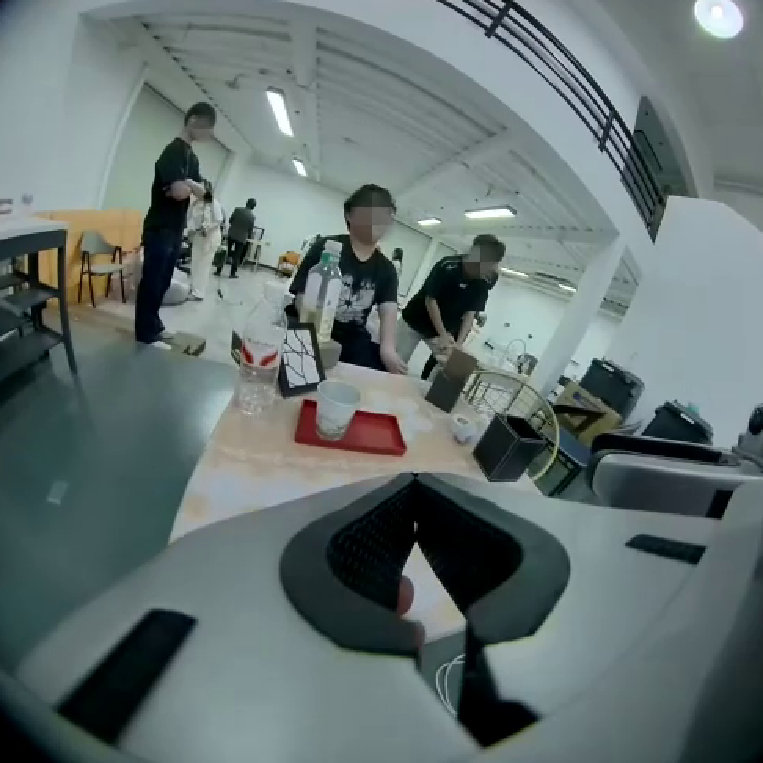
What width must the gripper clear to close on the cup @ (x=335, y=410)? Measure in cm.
About 6.5cm

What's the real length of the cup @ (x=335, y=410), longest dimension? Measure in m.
About 0.098m

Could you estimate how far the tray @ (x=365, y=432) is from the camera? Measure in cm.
About 43.0cm

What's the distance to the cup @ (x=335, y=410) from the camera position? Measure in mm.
About 351mm

